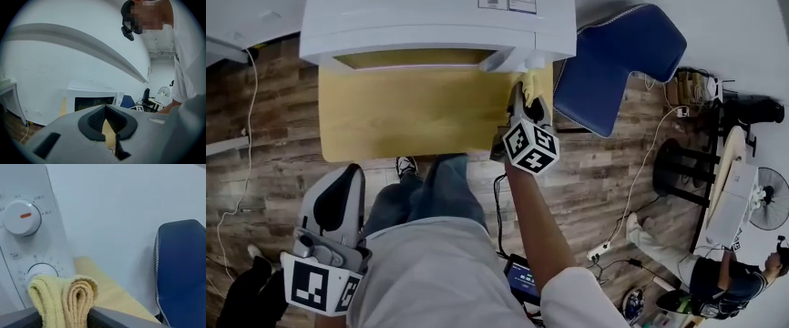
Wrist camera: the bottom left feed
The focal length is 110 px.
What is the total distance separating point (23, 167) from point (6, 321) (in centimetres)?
15.9

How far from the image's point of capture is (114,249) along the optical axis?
2.057 feet

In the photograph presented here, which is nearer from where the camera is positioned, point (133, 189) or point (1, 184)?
point (1, 184)

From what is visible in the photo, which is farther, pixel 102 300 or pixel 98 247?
pixel 98 247

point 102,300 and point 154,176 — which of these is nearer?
point 102,300

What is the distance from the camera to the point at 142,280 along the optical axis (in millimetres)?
732

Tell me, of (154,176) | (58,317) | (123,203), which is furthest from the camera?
(154,176)

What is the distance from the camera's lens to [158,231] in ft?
1.994

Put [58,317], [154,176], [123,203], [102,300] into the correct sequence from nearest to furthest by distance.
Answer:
[58,317] → [102,300] → [123,203] → [154,176]

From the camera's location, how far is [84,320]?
3.42 inches

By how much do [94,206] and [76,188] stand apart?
0.423 ft

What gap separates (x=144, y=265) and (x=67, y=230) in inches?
20.60

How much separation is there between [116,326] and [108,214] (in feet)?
1.877

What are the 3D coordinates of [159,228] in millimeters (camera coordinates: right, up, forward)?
(314, 96, 615)

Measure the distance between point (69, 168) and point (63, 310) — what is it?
2.074 feet

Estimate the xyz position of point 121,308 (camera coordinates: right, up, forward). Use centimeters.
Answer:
(3.8, -11.0, 18.5)

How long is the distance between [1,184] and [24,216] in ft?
0.191

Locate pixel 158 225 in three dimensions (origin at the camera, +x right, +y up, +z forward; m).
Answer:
(0.370, 0.133, 0.734)

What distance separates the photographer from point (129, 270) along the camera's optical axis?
2.232 ft

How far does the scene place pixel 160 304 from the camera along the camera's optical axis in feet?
1.912

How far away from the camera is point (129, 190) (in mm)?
630

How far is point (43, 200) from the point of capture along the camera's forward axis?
4.23 inches

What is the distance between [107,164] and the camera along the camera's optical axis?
56.9cm
